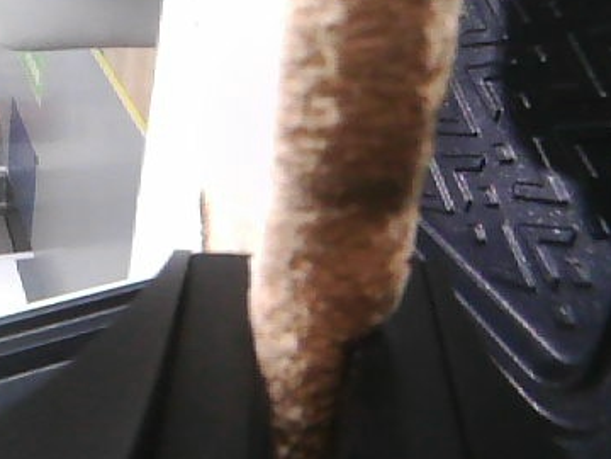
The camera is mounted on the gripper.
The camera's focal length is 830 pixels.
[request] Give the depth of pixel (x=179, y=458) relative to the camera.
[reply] 8.0 centimetres
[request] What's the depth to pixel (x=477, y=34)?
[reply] 21.7 centimetres
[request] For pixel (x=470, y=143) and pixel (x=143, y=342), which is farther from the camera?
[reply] pixel (x=470, y=143)
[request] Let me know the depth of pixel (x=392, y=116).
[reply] 7.5 centimetres
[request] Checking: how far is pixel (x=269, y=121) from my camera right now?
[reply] 7.8 centimetres
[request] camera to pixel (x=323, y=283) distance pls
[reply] 8.6 centimetres
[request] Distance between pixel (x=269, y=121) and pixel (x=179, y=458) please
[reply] 3.2 centimetres
